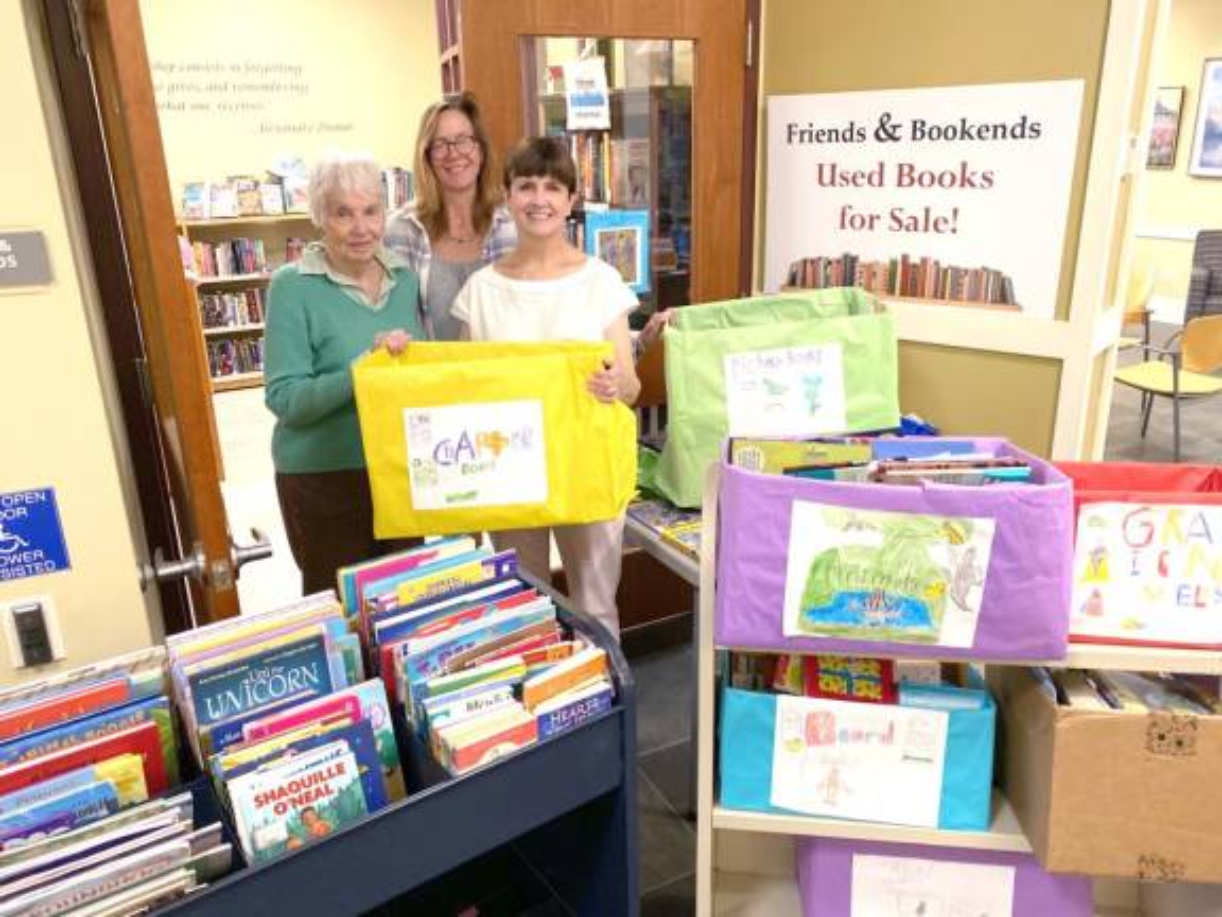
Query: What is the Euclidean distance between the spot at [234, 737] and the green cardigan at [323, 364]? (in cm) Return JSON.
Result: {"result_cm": 122}
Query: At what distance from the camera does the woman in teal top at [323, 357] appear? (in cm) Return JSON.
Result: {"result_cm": 333}
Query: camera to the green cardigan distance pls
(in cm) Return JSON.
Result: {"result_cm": 334}
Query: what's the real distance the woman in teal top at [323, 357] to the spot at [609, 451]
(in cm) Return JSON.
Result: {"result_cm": 77}
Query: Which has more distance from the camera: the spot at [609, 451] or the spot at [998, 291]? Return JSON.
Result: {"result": "spot at [998, 291]"}
